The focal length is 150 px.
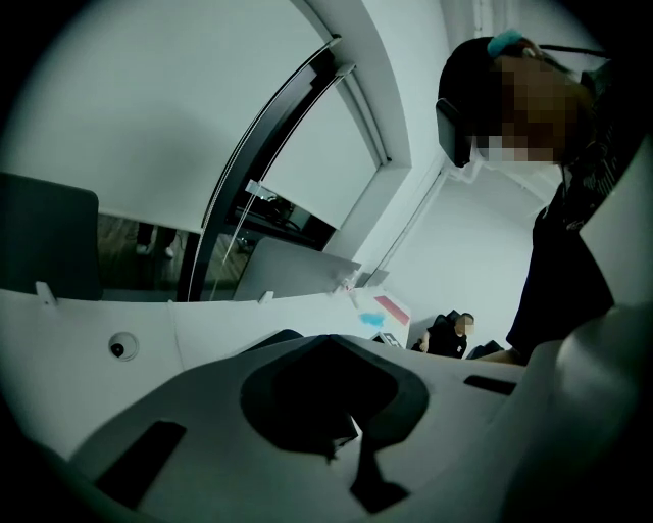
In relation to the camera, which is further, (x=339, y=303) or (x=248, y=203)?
(x=339, y=303)

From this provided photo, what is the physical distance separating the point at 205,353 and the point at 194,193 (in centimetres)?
41.9

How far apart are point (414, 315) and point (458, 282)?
72.0 centimetres

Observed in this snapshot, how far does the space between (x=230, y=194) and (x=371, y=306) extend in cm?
113.1

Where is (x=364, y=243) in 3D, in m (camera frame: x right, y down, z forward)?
(0.257, -0.120, 1.003)

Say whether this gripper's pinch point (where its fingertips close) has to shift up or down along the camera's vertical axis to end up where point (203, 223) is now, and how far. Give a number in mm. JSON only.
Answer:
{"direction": "up", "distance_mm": 175}

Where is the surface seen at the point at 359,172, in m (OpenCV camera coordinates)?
(0.204, -0.542, 0.851)

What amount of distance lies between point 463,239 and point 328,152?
2.045 metres

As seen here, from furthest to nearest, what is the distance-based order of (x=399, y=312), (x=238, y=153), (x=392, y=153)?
(x=399, y=312) > (x=392, y=153) > (x=238, y=153)

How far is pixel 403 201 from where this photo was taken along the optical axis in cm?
110.6

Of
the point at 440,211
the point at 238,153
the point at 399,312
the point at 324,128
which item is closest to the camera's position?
the point at 238,153

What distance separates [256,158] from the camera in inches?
18.44

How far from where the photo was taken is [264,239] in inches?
14.90

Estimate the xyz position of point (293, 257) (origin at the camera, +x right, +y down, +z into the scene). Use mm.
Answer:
(-107, -13, 504)

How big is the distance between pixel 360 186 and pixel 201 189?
877mm

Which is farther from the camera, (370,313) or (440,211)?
(440,211)

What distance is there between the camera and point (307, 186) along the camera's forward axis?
2.188 feet

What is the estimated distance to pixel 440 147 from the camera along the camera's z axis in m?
1.093

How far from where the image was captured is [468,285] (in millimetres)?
1555

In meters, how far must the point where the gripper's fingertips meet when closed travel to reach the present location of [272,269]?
0.399

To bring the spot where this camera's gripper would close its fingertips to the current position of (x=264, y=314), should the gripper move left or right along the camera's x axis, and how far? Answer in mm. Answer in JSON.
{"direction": "left", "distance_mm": 212}

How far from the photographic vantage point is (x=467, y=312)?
1.530 metres

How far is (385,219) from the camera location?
101.1cm

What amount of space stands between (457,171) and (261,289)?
2479mm

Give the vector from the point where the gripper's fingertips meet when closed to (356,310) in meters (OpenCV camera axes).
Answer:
(0.185, 0.251, 0.833)

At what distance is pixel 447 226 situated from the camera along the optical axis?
1723 millimetres

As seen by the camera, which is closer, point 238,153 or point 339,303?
point 238,153
